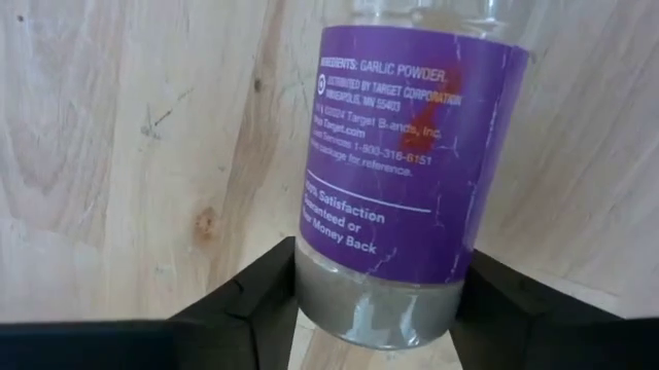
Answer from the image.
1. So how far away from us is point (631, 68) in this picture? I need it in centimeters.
9.0
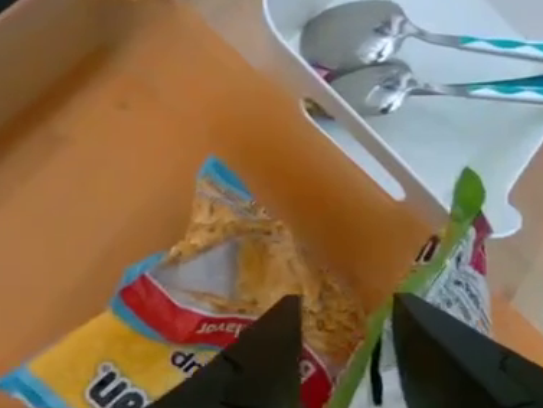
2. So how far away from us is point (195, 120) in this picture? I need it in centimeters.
23.8
